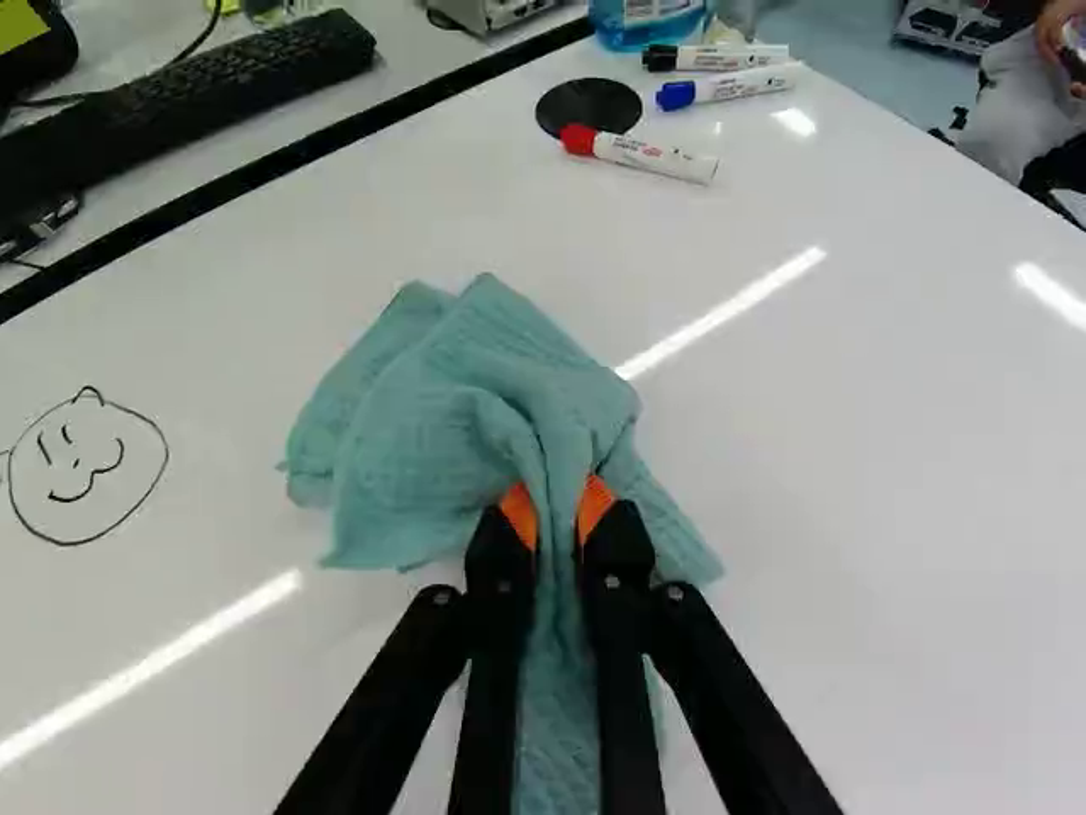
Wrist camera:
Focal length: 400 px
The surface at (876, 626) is 0.00 meters above the tabletop.
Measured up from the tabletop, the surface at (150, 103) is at 0.03 meters.
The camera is 0.21 meters above the tabletop.
